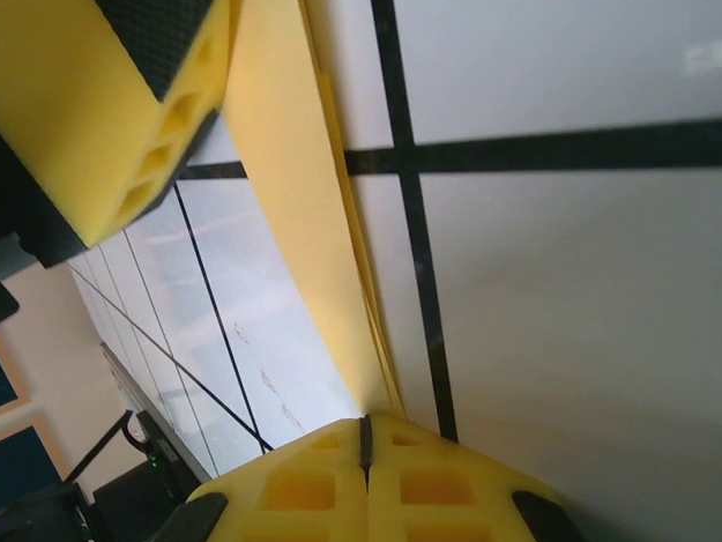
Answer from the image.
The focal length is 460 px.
shallower of pixel (389, 117) and pixel (43, 275) = Pixel (389, 117)
shallower of pixel (187, 379) and pixel (27, 135) = Pixel (27, 135)
shallower of pixel (36, 427) and pixel (344, 435) = Pixel (344, 435)
measured depth of pixel (266, 38) = 7.2 cm
est. distance pixel (43, 275) to pixel (27, 135) = 59.0 cm
